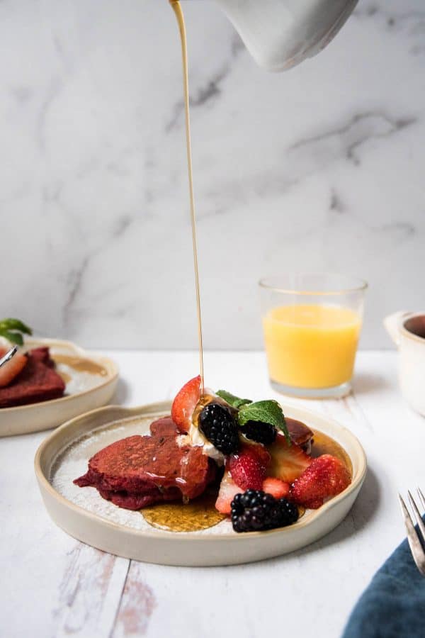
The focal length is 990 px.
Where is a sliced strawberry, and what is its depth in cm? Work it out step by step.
Pixel: (320, 482)
Endpoints: (294, 501), (343, 464)
Span in the image = √((343 − 294)² + (501 − 464)²) = 61 px
Physical span ≈ 3.4 cm
Distance = focal length × physical span ÷ span in the image = 990 × 3.4 ÷ 61 = 55.2 cm
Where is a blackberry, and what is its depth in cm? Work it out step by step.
Pixel: (261, 512)
Endpoints: (231, 511), (297, 512)
Span in the image = √((297 − 231)² + (512 − 511)²) = 66 px
Physical span ≈ 3.4 cm
Distance = focal length × physical span ÷ span in the image = 990 × 3.4 ÷ 66 = 51.0 cm
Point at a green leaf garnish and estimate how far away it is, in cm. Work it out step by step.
Pixel: (264, 415)
Endpoints: (240, 407), (285, 422)
Span in the image = √((285 − 240)² + (422 − 407)²) = 47 px
Physical span ≈ 2.8 cm
Distance = focal length × physical span ÷ span in the image = 990 × 2.8 ÷ 47 = 59.0 cm
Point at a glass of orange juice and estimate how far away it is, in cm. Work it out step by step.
Pixel: (312, 332)
Endpoints: (310, 398), (313, 274)
Span in the image = √((313 − 310)² + (398 − 274)²) = 124 px
Physical span ≈ 9.3 cm
Distance = focal length × physical span ÷ span in the image = 990 × 9.3 ÷ 124 = 74.2 cm
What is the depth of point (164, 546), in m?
0.50
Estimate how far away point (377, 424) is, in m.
0.69
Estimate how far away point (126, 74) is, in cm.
79.8
